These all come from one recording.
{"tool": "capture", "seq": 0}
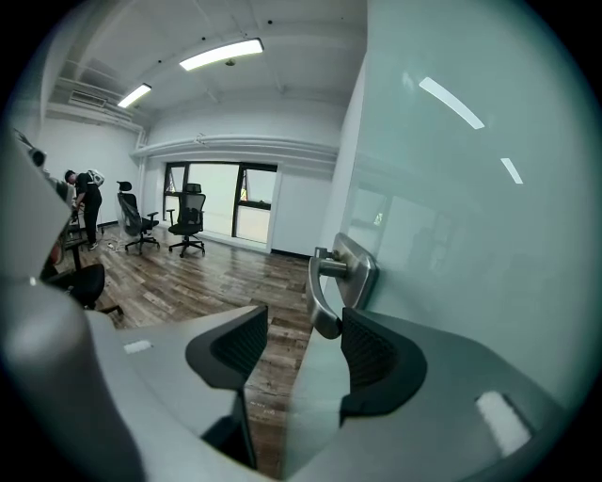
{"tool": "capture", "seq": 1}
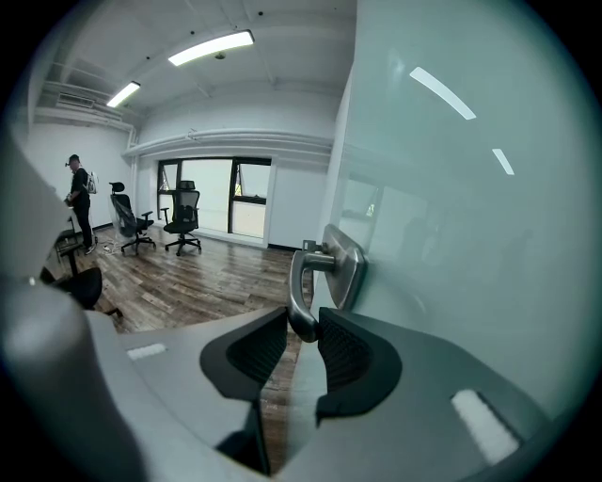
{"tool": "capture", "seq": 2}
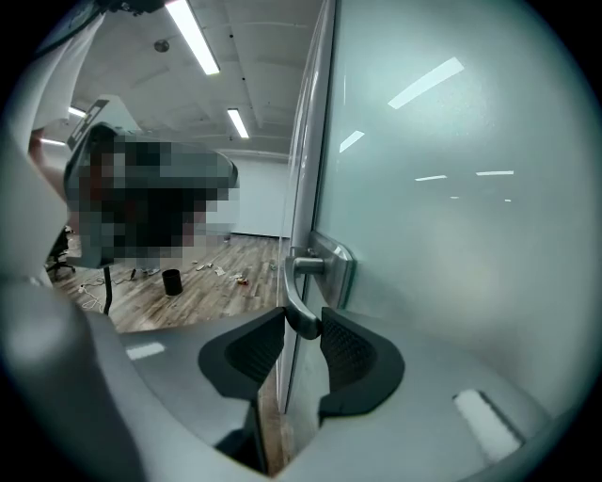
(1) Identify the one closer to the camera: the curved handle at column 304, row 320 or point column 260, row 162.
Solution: the curved handle at column 304, row 320
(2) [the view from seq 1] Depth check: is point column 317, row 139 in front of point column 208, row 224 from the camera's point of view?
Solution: yes
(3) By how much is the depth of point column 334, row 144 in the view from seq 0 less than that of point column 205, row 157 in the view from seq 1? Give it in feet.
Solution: 1.2 ft
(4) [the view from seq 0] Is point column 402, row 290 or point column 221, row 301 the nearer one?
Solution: point column 402, row 290
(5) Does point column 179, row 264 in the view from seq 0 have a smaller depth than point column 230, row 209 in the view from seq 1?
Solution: yes
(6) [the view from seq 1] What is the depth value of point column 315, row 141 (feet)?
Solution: around 6.2 ft
